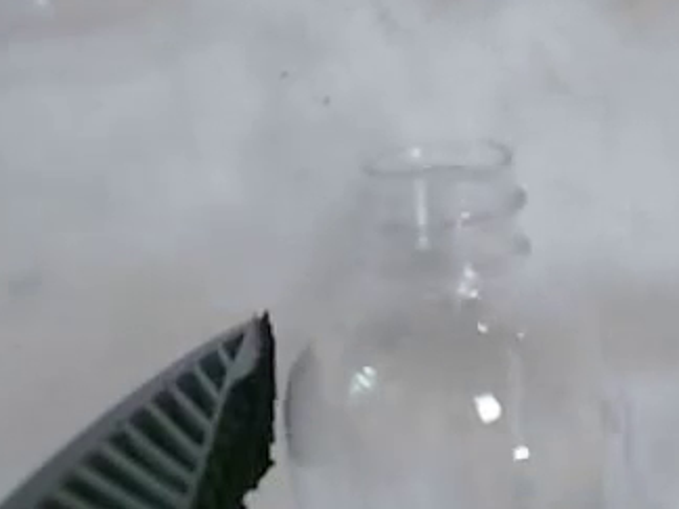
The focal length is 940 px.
### What's the camera's distance to the point at (399, 86) in millimetres? Roughly is fine. Leave out the unit.
131

### Now find how far the point at (338, 275) is from the point at (164, 15). (in millimetres) Roughly is fine. Leave out the unit.
45

### please estimate depth for the point at (338, 275)
(in millimetres) Roughly is fine. Leave out the unit.
138

### How far is the point at (422, 419) from where the picture was taken in millimetres? Roughly is fine. Leave out the unit.
134

### What depth would a depth sensor at the camera report for the point at (164, 15) in millimetres? Roughly is fine. Leave out the unit.
132

